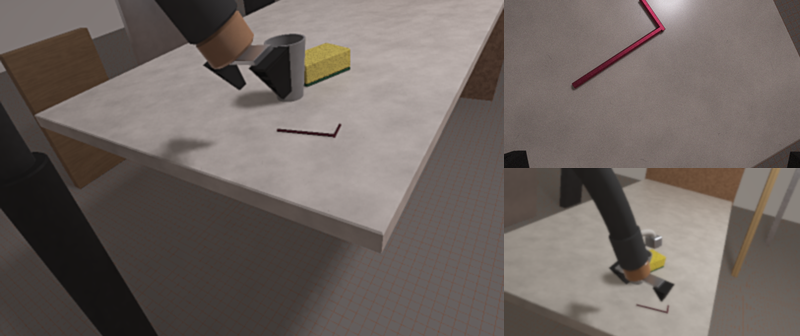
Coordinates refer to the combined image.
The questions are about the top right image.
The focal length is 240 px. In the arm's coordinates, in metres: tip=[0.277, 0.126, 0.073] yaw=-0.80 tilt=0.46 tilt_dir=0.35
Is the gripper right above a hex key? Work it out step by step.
Hex key: at (626, 50)
Spot straight below the gripper: (633, 136)
Error right in the picture ≈ -0.007 m
Error up in the picture ≈ 0.067 m
Picture right, in the arm's axes = (cos(yaw), sin(yaw)) = (cos(-0.80), sin(-0.80)) = (0.697, -0.717)
Picture up, in the arm's axes = (-sin(yaw), cos(yaw)) = (0.717, 0.697)
Move = error right × picture right + error up × picture up = -0.007 × (0.697, -0.717) + 0.067 × (0.717, 0.697) = (0.043, 0.052) m
Target = tip + move = (0.277, 0.126) + (0.043, 0.052) = (0.320, 0.178) m
Distance to move = √(0.043² + 0.052²) = 0.067 m
Lined up (within 0.02 m)? 0.067 ≥ 0.02, so no
